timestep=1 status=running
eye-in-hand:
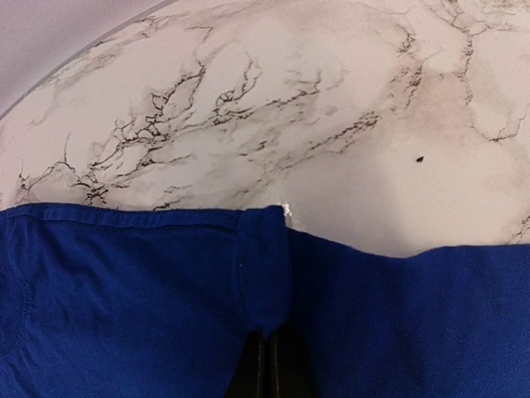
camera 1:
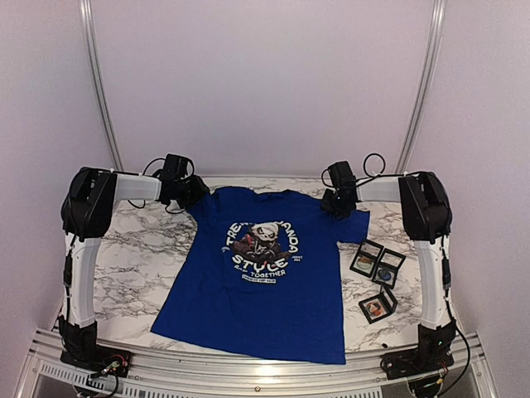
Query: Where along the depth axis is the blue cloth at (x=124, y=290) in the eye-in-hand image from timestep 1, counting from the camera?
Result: ~108 millimeters.
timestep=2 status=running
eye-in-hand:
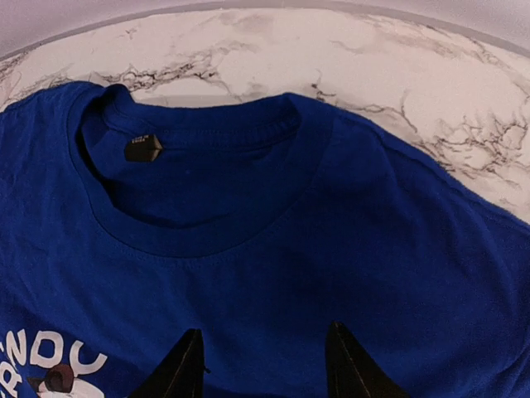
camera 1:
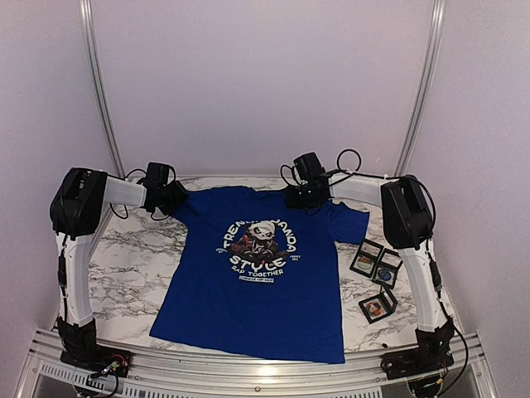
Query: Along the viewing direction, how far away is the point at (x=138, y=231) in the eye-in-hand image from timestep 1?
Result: ~113 millimeters.
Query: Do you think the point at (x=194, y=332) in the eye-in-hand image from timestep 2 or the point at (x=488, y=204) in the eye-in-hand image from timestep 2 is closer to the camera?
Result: The point at (x=194, y=332) in the eye-in-hand image from timestep 2.
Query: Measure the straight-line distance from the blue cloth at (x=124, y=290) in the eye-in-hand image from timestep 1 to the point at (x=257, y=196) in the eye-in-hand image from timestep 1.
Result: ~69 millimeters.
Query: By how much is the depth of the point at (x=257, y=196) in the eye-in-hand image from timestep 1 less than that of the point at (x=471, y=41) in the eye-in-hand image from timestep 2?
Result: 34 millimeters.
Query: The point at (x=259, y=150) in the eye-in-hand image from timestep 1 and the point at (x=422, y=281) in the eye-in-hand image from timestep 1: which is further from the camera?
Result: The point at (x=259, y=150) in the eye-in-hand image from timestep 1.
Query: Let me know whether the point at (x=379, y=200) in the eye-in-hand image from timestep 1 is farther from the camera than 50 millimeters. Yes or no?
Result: Yes.
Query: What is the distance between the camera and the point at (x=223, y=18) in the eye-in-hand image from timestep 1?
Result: ~134 millimeters.
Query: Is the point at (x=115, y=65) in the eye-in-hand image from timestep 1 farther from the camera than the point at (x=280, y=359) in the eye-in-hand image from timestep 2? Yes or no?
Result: Yes.
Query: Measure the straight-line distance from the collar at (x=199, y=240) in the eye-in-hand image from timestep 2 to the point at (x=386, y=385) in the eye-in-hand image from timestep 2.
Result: ~106 millimeters.
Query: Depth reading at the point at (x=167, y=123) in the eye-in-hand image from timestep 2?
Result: ~149 millimeters.
